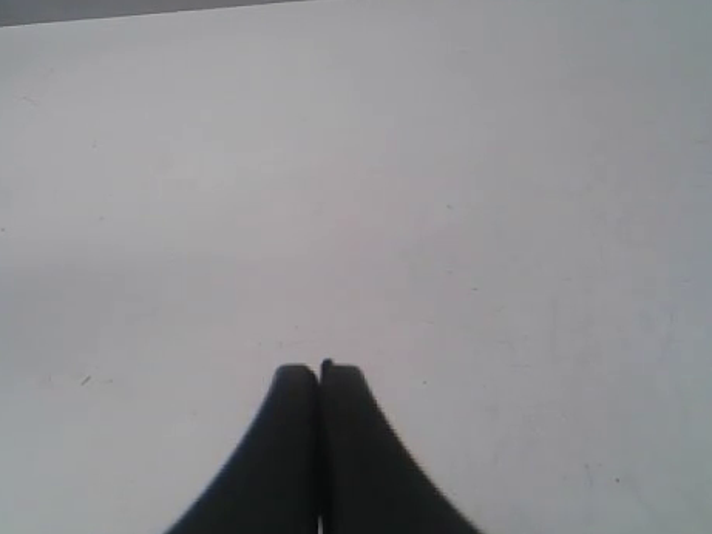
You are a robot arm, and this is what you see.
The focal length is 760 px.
<question>Camera-to-surface at 623,479 range?</question>
<answer>29.1 cm.</answer>
<question>What's the z-distance of the surface at 309,204 from the camera?</question>
<answer>43.6 cm.</answer>
<question>Could you estimate how far the surface at 288,502 is from the camera?</question>
<answer>8.0 cm.</answer>
<question>Please verify whether the lens is less than 70 cm from the surface at 419,239. Answer yes or no.</question>
<answer>Yes.</answer>
<question>Can you estimate how far the surface at 672,64 is from the surface at 646,496?</question>
<answer>40.2 cm.</answer>
